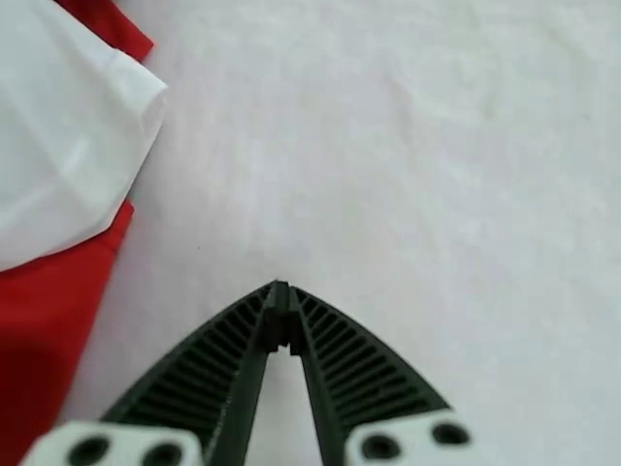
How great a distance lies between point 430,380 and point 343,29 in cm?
11.6

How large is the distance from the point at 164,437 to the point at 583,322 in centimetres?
11.6

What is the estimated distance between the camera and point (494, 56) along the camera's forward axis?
138 mm

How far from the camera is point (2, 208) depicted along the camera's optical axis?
0.112m

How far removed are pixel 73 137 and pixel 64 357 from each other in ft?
0.219

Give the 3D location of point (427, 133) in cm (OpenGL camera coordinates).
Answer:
(3.7, 3.2, -13.9)

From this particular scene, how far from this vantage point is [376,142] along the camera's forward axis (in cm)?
14.2

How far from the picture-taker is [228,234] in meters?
0.146

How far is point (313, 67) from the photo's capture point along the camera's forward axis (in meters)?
0.148

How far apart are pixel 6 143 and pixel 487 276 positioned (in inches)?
5.31

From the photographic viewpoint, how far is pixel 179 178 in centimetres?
15.1

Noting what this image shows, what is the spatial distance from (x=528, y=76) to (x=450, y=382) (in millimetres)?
96

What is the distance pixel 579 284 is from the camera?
0.418 feet

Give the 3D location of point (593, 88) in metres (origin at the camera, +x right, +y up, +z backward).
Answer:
(0.085, 0.044, -0.133)

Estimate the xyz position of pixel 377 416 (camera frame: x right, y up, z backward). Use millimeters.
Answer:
(12, -34, -81)

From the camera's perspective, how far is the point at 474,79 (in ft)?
0.455

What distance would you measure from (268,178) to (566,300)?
98mm

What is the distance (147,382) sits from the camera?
8.9 cm
